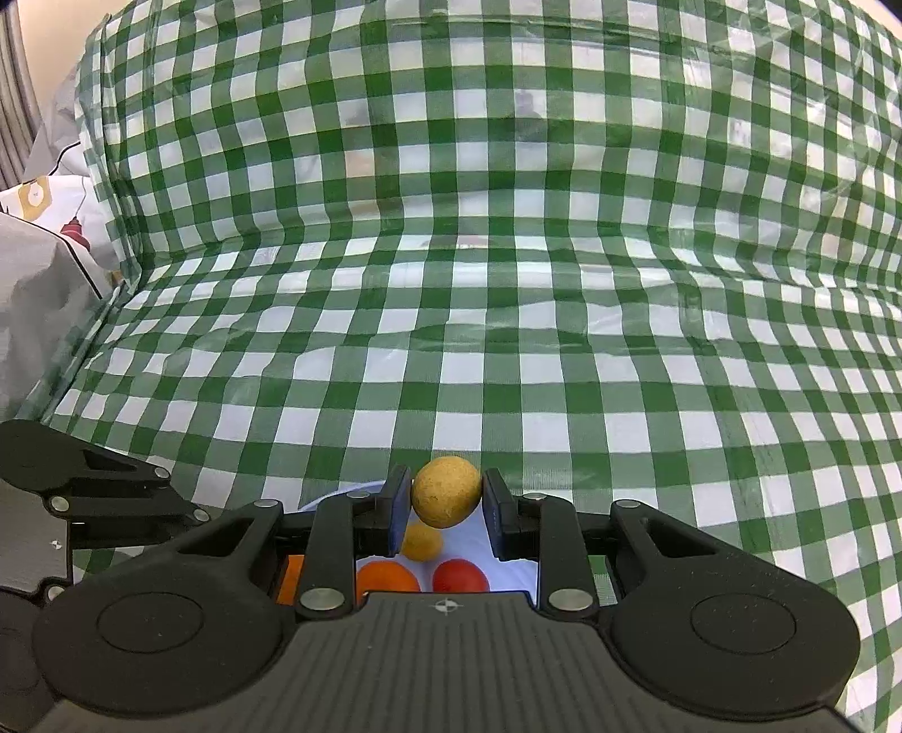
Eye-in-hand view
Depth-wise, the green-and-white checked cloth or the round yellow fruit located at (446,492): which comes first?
The green-and-white checked cloth and the round yellow fruit located at (446,492) differ in depth, and the closer of them is the round yellow fruit.
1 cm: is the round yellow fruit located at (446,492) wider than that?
yes
